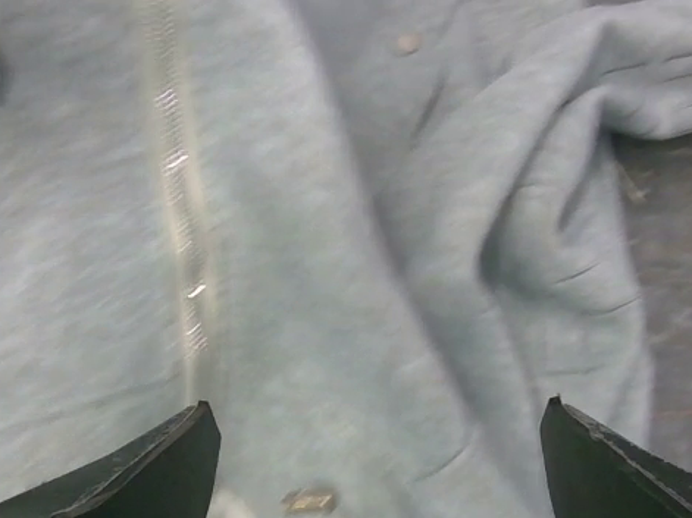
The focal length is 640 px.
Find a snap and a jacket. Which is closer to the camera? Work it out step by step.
Snap: pixel (310, 501), depth ≈ 26.5 cm
Jacket: pixel (354, 257), depth ≈ 23.1 cm
Depths: 23.1 < 26.5
Closer to the camera: jacket
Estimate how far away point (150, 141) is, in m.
0.23
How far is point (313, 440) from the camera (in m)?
0.27
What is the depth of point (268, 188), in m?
0.23
